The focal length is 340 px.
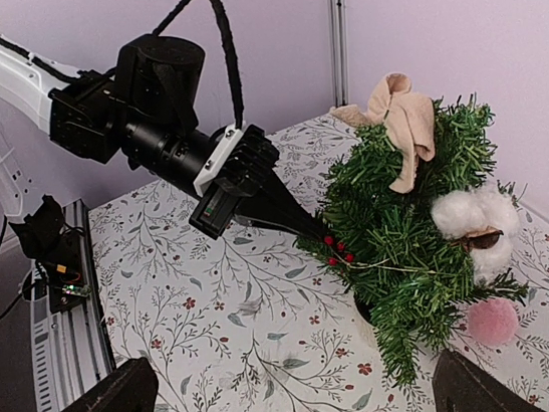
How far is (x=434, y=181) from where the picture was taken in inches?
8.71

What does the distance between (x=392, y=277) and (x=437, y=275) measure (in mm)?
32

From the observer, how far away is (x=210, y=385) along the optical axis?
369 millimetres

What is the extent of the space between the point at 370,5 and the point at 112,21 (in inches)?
22.16

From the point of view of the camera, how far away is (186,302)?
46.9 centimetres

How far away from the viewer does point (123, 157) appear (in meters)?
0.736

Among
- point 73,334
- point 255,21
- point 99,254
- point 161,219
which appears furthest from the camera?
point 255,21

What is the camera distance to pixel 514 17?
15.85 inches

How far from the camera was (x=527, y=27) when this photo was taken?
1.283ft

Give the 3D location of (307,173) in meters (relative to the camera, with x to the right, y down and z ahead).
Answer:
(0.065, -0.064, 0.670)

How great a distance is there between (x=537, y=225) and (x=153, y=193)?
2.437 ft

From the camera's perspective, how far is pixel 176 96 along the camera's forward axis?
0.257 m

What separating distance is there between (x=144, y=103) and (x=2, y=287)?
0.564 m

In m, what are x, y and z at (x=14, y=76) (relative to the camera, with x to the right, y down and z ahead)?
(-0.263, -0.128, 0.260)

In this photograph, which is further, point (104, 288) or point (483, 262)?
point (104, 288)

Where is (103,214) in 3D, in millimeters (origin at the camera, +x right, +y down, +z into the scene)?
(-358, 18, 659)

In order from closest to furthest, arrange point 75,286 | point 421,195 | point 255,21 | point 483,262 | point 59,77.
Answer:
point 483,262 → point 421,195 → point 59,77 → point 75,286 → point 255,21

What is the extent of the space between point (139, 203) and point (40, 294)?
0.273 metres

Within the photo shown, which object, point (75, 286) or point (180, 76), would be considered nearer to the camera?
point (180, 76)

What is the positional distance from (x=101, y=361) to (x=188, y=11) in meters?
0.660

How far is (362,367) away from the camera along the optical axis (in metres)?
0.361

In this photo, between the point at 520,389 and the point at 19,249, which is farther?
the point at 19,249

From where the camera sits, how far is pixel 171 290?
1.598 feet
